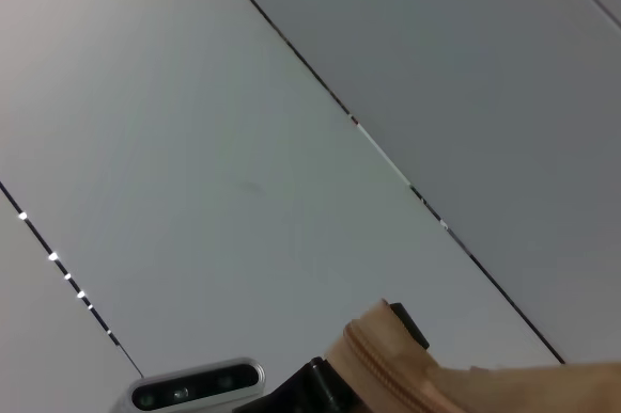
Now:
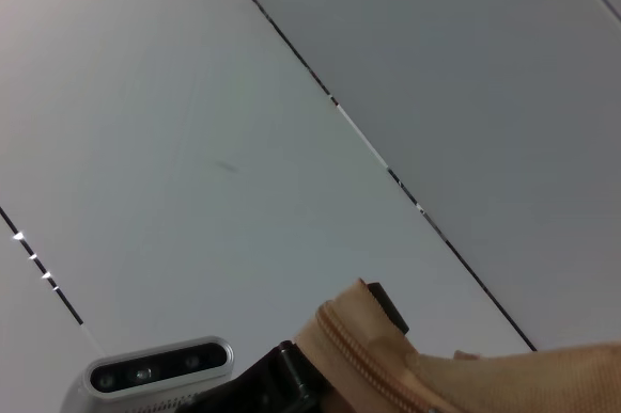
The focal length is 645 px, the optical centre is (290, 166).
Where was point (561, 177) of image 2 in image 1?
[580, 190]
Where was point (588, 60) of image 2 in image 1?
[601, 76]
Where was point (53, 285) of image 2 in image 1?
[88, 304]
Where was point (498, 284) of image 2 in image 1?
[521, 296]
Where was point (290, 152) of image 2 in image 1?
[312, 169]
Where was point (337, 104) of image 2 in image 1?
[357, 122]
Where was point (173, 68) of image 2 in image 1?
[197, 91]
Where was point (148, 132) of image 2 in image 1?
[174, 154]
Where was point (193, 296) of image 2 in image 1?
[221, 312]
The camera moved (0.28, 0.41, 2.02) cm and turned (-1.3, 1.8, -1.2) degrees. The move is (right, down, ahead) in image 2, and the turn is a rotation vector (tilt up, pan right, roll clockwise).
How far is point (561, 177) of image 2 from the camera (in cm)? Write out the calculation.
Match in image 1: (580, 190)
Lens distortion: small
Corrected for the turn = (580, 190) rotated by (1.3, -1.8, 1.2) degrees = (555, 181)
Disparity in x = 555 - 561 = -6 px, too small to triangulate
Estimated depth ≈ 58.2 cm
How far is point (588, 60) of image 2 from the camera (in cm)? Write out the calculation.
Match in image 1: (601, 76)
Lens distortion: small
Corrected for the turn = (601, 76) rotated by (1.3, -1.8, 1.2) degrees = (579, 69)
Disparity in x = 579 - 588 = -9 px, too small to triangulate
Estimated depth ≈ 48.6 cm
